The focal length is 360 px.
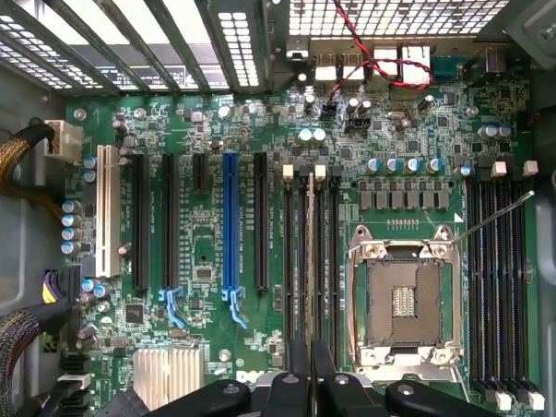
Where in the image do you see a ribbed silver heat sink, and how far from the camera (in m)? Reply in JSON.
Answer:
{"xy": [167, 372], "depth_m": 0.238}

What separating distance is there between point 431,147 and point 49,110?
0.857 feet

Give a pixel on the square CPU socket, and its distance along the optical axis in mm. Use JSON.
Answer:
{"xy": [393, 302], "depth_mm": 243}

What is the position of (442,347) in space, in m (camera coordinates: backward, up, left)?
(-0.238, -0.093, -0.110)

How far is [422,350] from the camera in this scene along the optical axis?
0.241 m

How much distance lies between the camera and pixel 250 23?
0.165 metres

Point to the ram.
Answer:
[309,266]

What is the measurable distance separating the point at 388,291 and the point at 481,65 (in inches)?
6.24

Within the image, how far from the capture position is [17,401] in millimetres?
224

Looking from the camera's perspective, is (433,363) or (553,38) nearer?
(553,38)

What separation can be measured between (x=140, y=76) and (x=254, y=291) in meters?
0.157

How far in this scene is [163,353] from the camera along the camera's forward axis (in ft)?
0.782

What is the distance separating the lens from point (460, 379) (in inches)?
8.90

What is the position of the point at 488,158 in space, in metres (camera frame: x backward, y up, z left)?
(-0.243, 0.034, -0.142)

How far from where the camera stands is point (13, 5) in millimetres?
152

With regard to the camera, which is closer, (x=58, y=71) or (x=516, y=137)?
(x=58, y=71)

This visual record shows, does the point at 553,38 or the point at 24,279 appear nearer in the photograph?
the point at 553,38

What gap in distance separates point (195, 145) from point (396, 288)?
0.553ft

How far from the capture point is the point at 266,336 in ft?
0.802

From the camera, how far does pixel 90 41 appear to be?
182 millimetres
